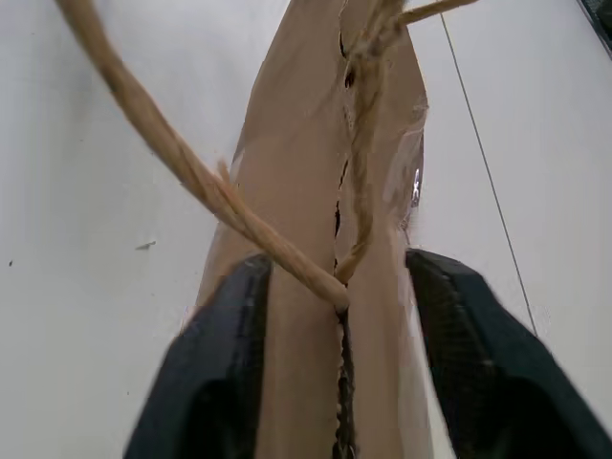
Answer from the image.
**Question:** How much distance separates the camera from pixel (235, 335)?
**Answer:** About 2.6 in

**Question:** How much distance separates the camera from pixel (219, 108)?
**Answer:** About 8.9 in

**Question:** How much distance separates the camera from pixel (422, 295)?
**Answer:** About 3.4 in

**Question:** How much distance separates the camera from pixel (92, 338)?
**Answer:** About 6.3 in

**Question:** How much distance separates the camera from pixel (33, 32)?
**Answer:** About 8.4 in

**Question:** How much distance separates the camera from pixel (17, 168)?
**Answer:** About 7.1 in

